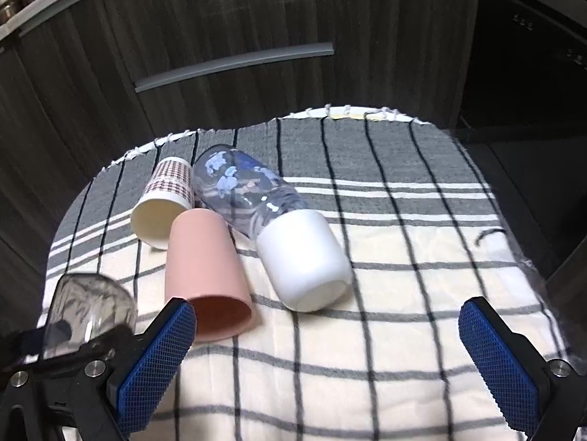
Q1. If I put my fingers on the right side of the pink cup located at 206,274, from the camera's view, are they between the pink cup located at 206,274 and the white cap located at 303,258?
Options: no | yes
A1. yes

Q2. From which side should air be blown at the patterned paper cup located at 168,195 to move it toward the photo's middle, left or right?
Options: left | right
A2. left

Q3. If I want a cropped picture showing the patterned paper cup located at 168,195 without the white cap located at 303,258, should I cut from the left or right side?
Options: right | left
A3. right

